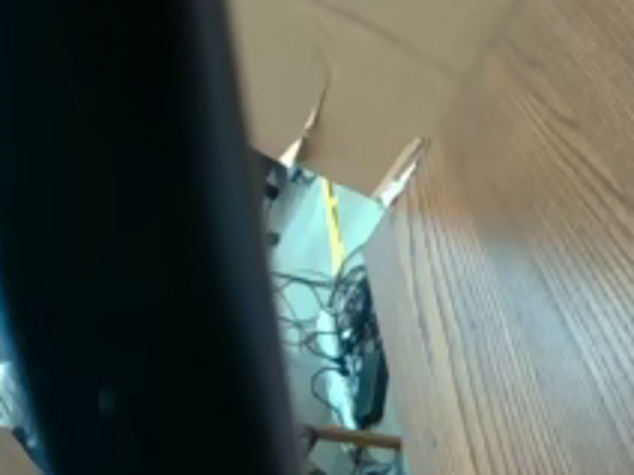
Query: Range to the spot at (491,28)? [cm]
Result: 85.0 centimetres
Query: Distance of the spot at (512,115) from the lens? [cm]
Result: 77.3 centimetres
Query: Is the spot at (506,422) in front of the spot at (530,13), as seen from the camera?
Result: yes
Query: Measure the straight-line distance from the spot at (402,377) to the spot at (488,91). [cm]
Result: 25.5 centimetres
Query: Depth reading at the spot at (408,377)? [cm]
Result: 77.2 centimetres
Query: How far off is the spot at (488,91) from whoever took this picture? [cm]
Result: 82.9 centimetres
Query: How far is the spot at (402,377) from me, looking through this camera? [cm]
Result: 78.2 centimetres
